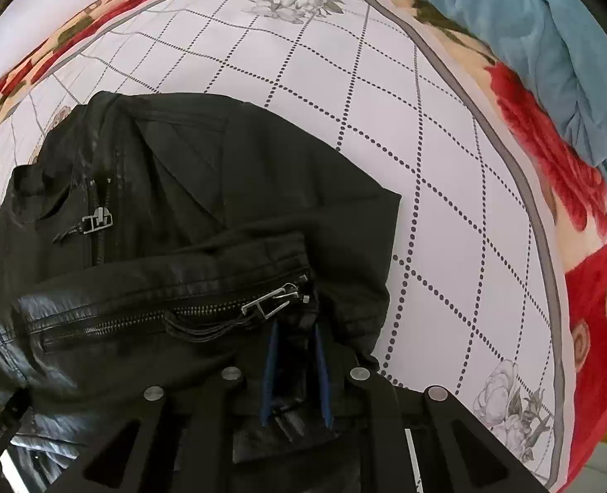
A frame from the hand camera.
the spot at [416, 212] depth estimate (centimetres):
17.5
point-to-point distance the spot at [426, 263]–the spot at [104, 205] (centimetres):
22.4
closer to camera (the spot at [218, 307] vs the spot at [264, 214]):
spot at [218, 307]
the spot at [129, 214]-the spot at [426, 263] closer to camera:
spot at [129, 214]
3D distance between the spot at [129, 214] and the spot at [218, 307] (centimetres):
8.8
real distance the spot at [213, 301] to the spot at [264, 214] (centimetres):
5.6
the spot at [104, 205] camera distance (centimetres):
12.8
